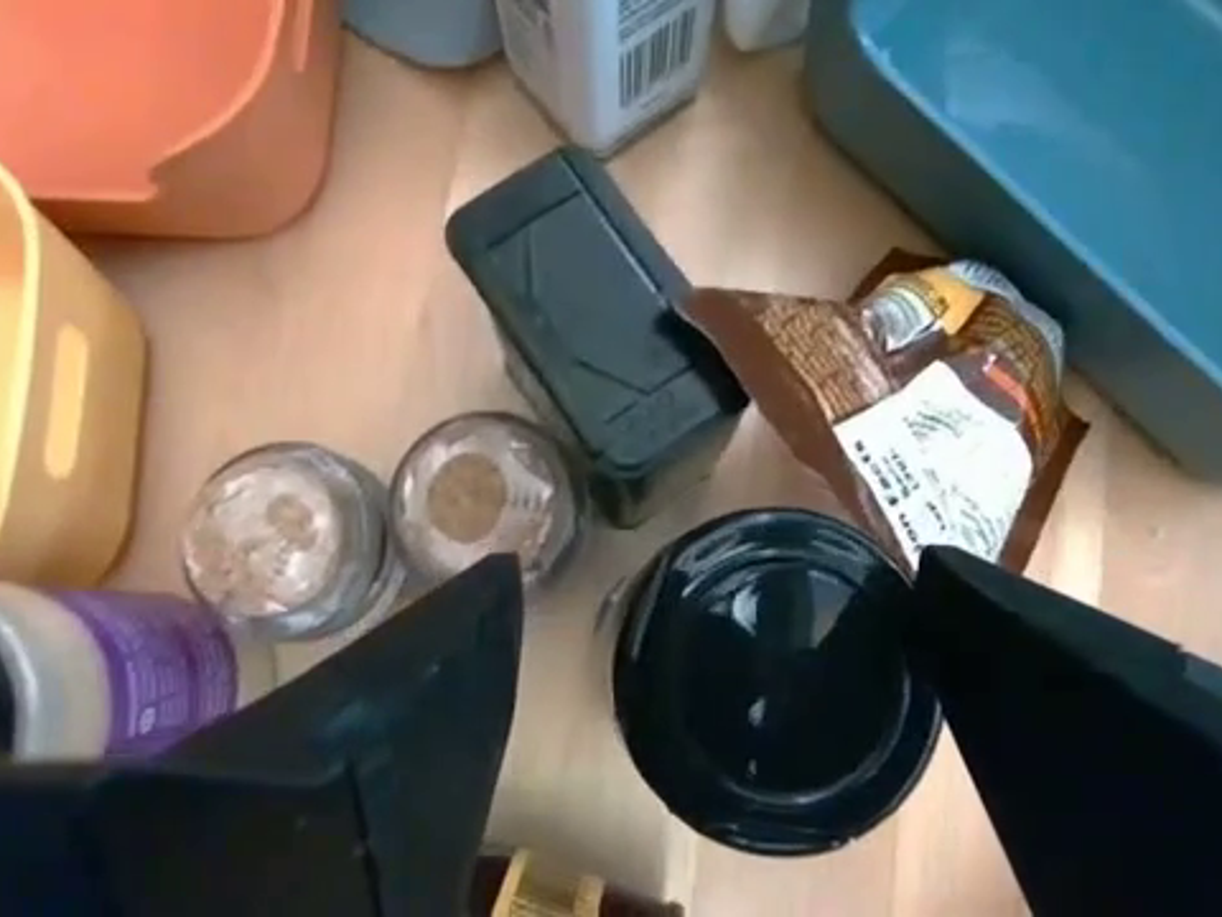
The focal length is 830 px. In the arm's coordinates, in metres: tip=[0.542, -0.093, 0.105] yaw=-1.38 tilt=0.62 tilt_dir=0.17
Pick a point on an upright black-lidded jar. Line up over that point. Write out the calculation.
Upright black-lidded jar: pixel (775, 676)
Spot straight below the gripper: (707, 601)
Error right in the image ≈ 0.009 m
Error up in the image ≈ -0.010 m
Image right, in the arm's axes = (cos(yaw), sin(yaw)) = (cos(-1.38), sin(-1.38)) = (0.190, -0.982)
Image up, in the arm's axes = (-sin(yaw), cos(yaw)) = (0.982, 0.190)
Move = error right × image right + error up × image up = 0.009 × (0.190, -0.982) + (-0.010) × (0.982, 0.190) = (-0.008, -0.011) m
New position = tip + move = (0.542, -0.093) + (-0.008, -0.011) = (0.534, -0.104) m
Length of the move = √((-0.008)² + (-0.011)²) = 0.014 m
Lined up before the move (within 0.02 m)? 0.014 < 0.02, so yes
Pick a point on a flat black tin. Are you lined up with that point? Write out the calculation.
Flat black tin: pixel (594, 332)
Spot straight below the gripper: (707, 601)
Error right in the image ≈ -0.015 m
Error up in the image ≈ 0.048 m
Image right, in the arm's axes = (cos(yaw), sin(yaw)) = (cos(-1.38), sin(-1.38)) = (0.190, -0.982)
Image up, in the arm's axes = (-sin(yaw), cos(yaw)) = (0.982, 0.190)
Move = error right × image right + error up × image up = -0.015 × (0.190, -0.982) + 0.048 × (0.982, 0.190) = (0.044, 0.024) m
New position = tip + move = (0.542, -0.093) + (0.044, 0.024) = (0.586, -0.069) m
Length of the move = √(0.044² + 0.024²) = 0.050 m
Lined up (within 0.02 m)? 0.050 ≥ 0.02, so no
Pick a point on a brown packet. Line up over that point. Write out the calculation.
Brown packet: pixel (915, 406)
Spot straight below the gripper: (707, 601)
Error right in the image ≈ 0.049 m
Error up in the image ≈ 0.043 m
Image right, in the arm's axes = (cos(yaw), sin(yaw)) = (cos(-1.38), sin(-1.38)) = (0.190, -0.982)
Image up, in the arm's axes = (-sin(yaw), cos(yaw)) = (0.982, 0.190)
Move = error right × image right + error up × image up = 0.049 × (0.190, -0.982) + 0.043 × (0.982, 0.190) = (0.052, -0.040) m
New position = tip + move = (0.542, -0.093) + (0.052, -0.040) = (0.594, -0.133) m
Length of the move = √(0.052² + (-0.040)²) = 0.066 m
Lined up before the move (within 0.02 m)? 0.066 ≥ 0.02, so no
